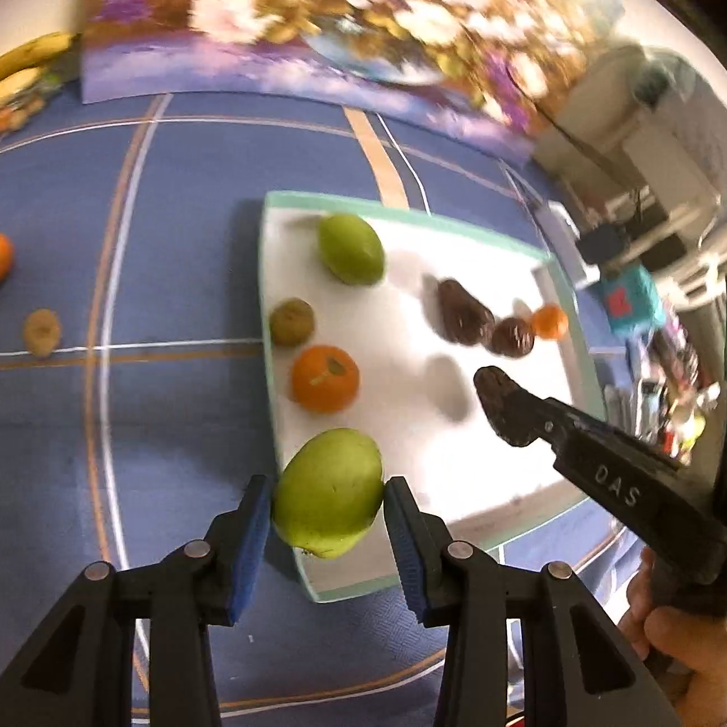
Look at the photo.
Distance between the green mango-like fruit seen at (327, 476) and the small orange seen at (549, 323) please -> approx. 252mm
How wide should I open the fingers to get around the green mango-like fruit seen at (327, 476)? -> approx. 36mm
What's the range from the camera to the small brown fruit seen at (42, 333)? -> approx. 139mm
